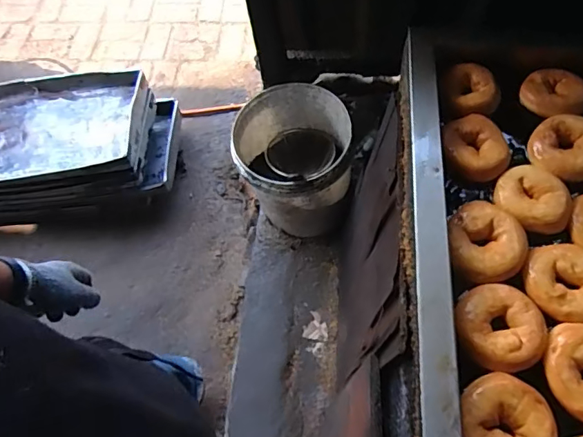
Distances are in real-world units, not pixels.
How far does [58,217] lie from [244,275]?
699 mm

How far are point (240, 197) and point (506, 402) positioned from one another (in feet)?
3.84

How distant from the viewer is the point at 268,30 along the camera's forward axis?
50.80 inches

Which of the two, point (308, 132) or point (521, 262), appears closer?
point (521, 262)

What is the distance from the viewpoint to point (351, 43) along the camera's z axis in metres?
1.32

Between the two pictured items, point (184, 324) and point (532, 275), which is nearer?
point (532, 275)

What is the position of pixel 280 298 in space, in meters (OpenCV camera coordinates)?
(-0.033, 0.218, 1.418)

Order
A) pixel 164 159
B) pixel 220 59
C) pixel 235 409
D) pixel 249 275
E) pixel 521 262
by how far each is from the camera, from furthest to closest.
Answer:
1. pixel 220 59
2. pixel 164 159
3. pixel 249 275
4. pixel 235 409
5. pixel 521 262

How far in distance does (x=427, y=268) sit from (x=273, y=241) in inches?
34.96

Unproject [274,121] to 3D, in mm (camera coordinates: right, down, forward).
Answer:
(-50, -288, 1394)

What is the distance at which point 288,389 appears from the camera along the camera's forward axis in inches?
51.52

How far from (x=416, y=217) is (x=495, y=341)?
17.3 centimetres

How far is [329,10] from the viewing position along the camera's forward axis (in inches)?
47.58

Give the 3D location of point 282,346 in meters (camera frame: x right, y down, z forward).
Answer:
(-0.026, 0.336, 1.372)

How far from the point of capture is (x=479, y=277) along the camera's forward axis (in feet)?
2.10

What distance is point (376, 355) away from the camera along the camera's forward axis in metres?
0.76

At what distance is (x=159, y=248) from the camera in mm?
1603

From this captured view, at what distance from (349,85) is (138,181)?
2.803 feet

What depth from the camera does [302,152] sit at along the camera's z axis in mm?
1500

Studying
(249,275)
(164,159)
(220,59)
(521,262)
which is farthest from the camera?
(220,59)

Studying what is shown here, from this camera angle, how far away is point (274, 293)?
4.673 ft

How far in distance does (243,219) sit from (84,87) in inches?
28.03

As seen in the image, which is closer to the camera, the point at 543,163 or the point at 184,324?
the point at 543,163
